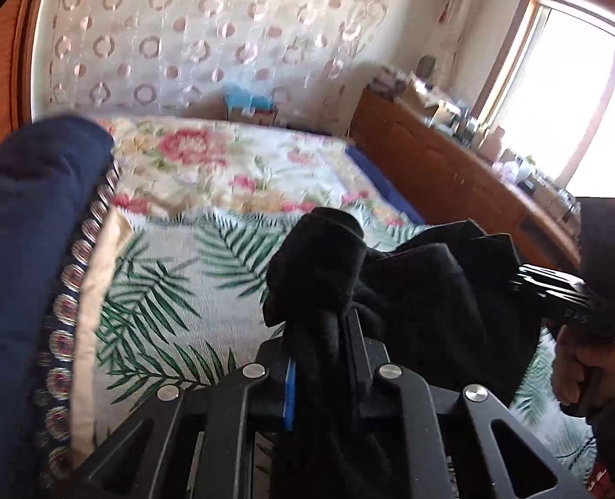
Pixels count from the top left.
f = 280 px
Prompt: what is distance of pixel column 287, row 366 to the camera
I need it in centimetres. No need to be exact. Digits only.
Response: 8

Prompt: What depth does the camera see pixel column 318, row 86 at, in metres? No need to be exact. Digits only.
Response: 1.73

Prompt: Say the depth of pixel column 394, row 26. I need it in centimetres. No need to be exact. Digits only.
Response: 152

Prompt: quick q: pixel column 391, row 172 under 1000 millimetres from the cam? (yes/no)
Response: No.

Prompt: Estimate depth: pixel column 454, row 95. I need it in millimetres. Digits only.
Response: 1600

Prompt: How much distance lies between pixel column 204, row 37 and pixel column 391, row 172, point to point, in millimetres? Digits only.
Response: 1478

